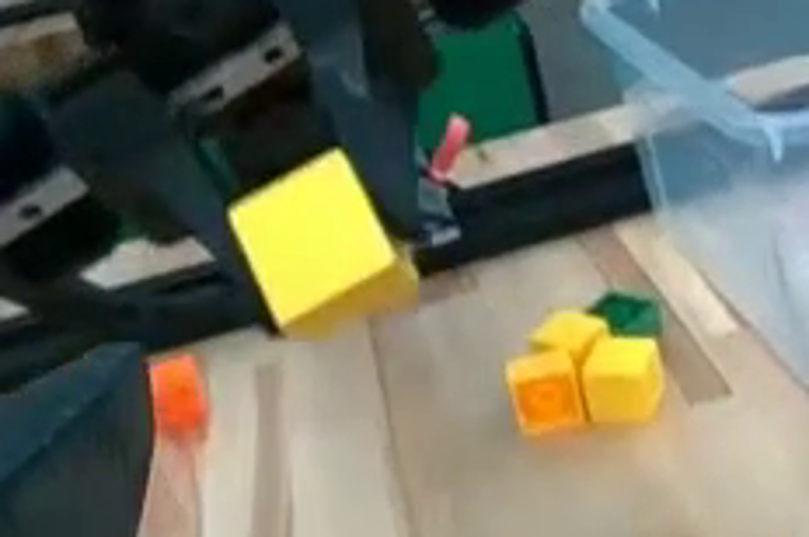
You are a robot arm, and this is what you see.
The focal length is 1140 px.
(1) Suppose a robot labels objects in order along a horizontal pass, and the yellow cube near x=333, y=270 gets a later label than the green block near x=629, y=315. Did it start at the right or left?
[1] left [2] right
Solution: 2
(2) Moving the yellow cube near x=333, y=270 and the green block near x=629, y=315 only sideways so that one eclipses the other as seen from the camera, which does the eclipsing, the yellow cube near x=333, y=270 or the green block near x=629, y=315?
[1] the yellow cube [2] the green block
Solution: 1
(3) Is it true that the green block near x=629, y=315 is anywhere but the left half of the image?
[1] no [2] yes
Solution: 2
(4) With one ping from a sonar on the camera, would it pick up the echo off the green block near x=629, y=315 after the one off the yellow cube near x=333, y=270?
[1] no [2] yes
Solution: 2
